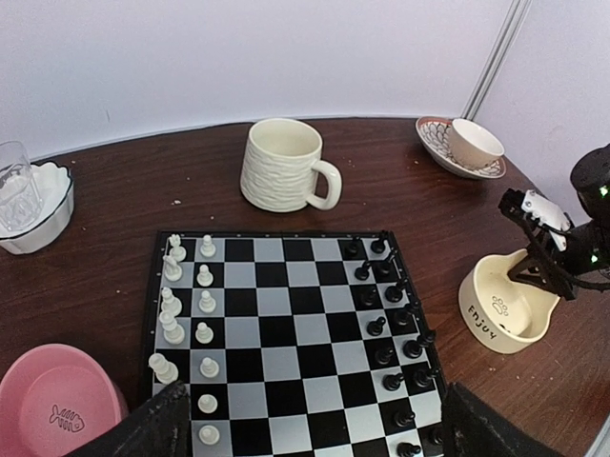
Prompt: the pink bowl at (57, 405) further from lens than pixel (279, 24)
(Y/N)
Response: N

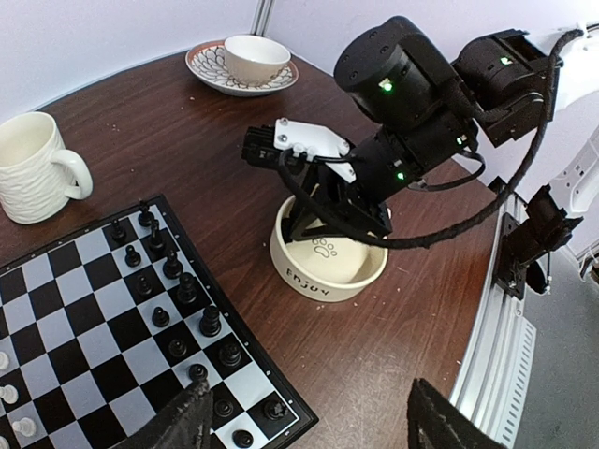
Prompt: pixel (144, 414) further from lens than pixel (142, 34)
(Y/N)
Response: N

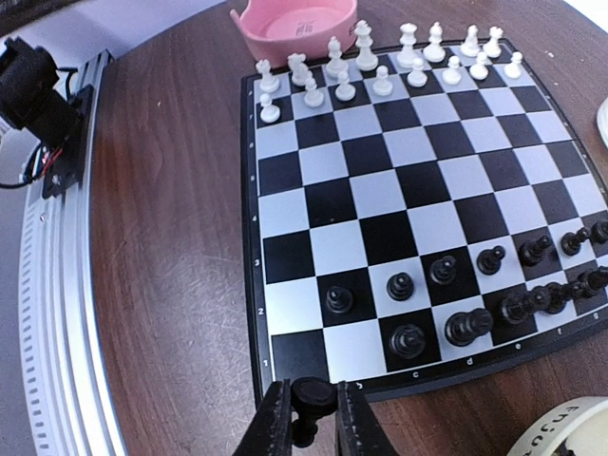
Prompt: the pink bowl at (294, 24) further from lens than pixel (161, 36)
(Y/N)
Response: N

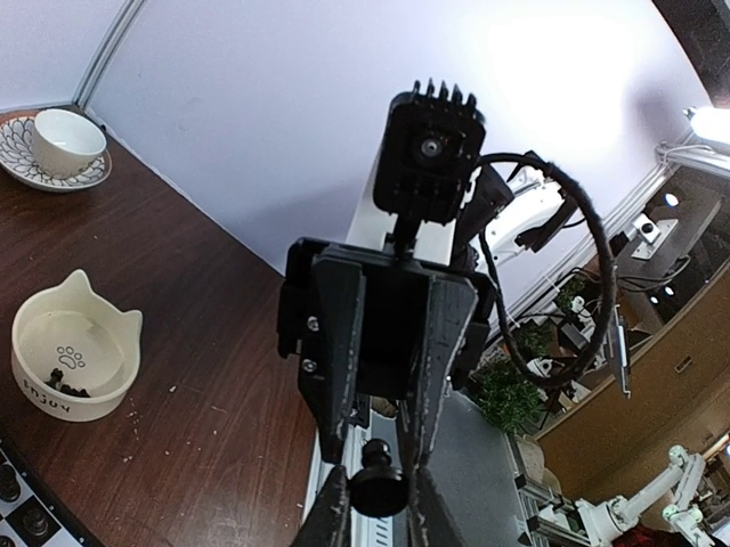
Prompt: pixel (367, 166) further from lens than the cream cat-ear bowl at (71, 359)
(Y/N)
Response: Y

